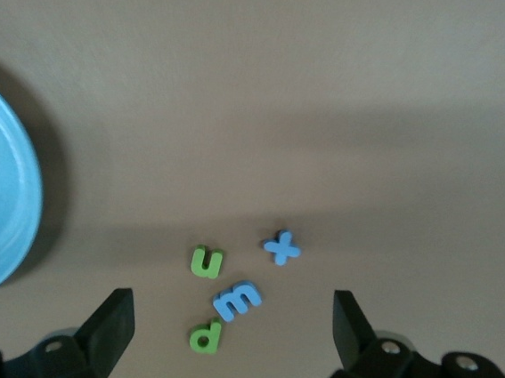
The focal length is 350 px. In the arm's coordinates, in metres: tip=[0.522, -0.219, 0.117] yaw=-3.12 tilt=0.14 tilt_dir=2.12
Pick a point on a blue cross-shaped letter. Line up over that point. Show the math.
Blue cross-shaped letter: pixel (282, 247)
Going straight down, the gripper lands at: (231, 226)
Gap right in the picture ≈ 0.040 m
Gap up in the picture ≈ -0.017 m
Picture right, in the arm's axes = (cos(yaw), sin(yaw)) = (cos(-3.12), sin(-3.12)) = (-1.000, -0.022)
Picture up, in the arm's axes = (-sin(yaw), cos(yaw)) = (0.022, -1.000)
Move = gap right * picture right + gap up * picture up = 0.040 * (-1.000, -0.022) + (-0.017) * (0.022, -1.000) = (-0.040, 0.016) m
Goal = tip + move = (0.522, -0.219) + (-0.040, 0.016) = (0.482, -0.203) m
Distance to move = sqrt((-0.040)^2 + 0.016^2) = 0.043 m
Lined up before moving (within 0.02 m)? 0.043 >= 0.02, so no
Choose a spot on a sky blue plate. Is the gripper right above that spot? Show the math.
Sky blue plate: pixel (4, 172)
Going straight down, the gripper lands at: (231, 226)
Gap right in the picture ≈ -0.167 m
Gap up in the picture ≈ 0.053 m
Picture right, in the arm's axes = (cos(yaw), sin(yaw)) = (cos(-3.12), sin(-3.12)) = (-1.000, -0.022)
Picture up, in the arm's axes = (-sin(yaw), cos(yaw)) = (0.022, -1.000)
Move = gap right * picture right + gap up * picture up = -0.167 * (-1.000, -0.022) + 0.053 * (0.022, -1.000) = (0.168, -0.049) m
Goal = tip + move = (0.522, -0.219) + (0.168, -0.049) = (0.690, -0.268) m
Distance to move = sqrt(0.168^2 + (-0.049)^2) = 0.175 m
Lined up (within 0.02 m)? 0.175 >= 0.02, so no
